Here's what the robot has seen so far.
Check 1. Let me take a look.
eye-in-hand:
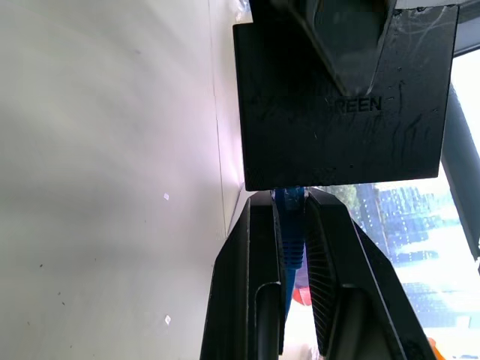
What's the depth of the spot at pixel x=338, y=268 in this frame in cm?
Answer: Depth: 6.1 centimeters.
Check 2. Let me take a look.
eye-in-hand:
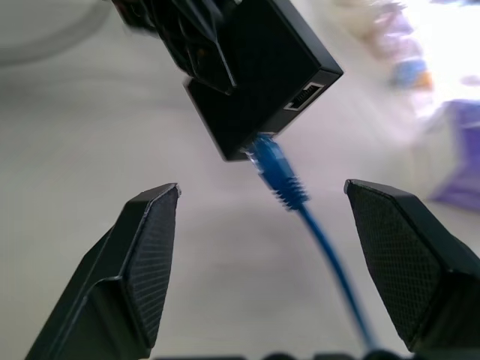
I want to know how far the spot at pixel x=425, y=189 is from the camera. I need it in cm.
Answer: 29.6 centimeters, roughly.
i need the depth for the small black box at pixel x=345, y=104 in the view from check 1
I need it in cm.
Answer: Around 7.3 centimeters.
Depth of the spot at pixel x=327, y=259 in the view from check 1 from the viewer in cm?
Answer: Around 6.4 centimeters.
